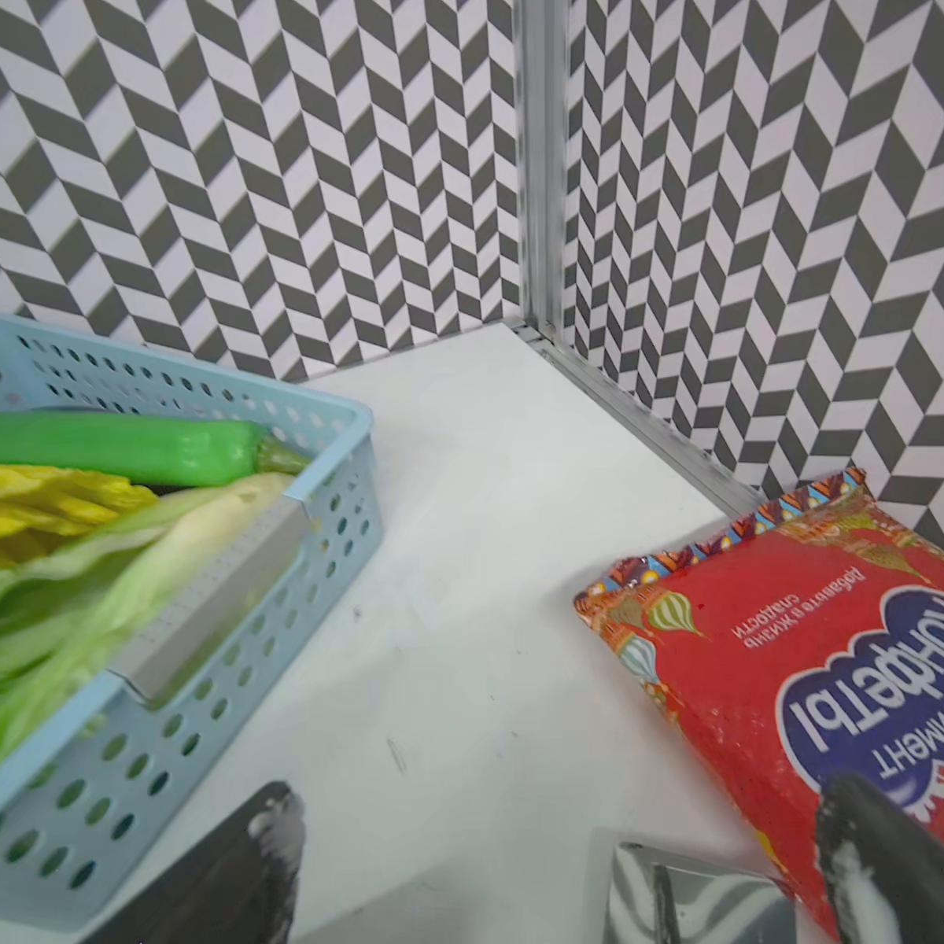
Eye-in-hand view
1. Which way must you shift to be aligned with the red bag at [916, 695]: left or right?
Hmm, right.
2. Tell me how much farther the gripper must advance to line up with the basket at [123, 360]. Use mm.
Around 245 millimetres to go.
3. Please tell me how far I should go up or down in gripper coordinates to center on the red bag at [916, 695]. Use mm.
Move the gripper 67 millimetres down.
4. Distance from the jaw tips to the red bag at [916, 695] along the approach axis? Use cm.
Around 8.7 centimetres forward.
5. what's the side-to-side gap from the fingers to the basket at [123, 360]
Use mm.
Approximately 237 millimetres left.
